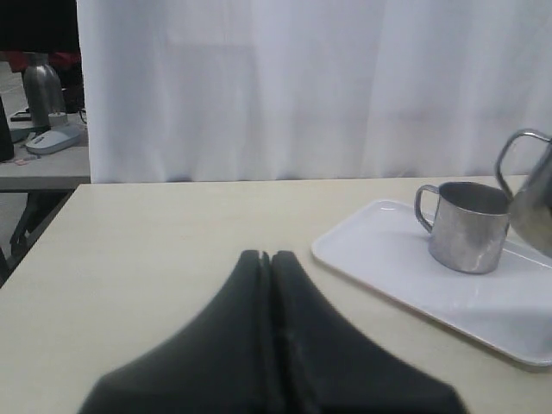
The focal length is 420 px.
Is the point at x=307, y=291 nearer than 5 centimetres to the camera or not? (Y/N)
N.
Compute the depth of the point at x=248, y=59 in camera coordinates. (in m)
0.627 metres.
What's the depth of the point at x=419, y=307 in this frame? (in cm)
43.3 centimetres.
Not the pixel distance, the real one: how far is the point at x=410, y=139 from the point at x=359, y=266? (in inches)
11.6 inches.
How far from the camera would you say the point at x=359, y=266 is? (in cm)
50.2 centimetres.
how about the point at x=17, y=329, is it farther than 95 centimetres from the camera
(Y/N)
N.
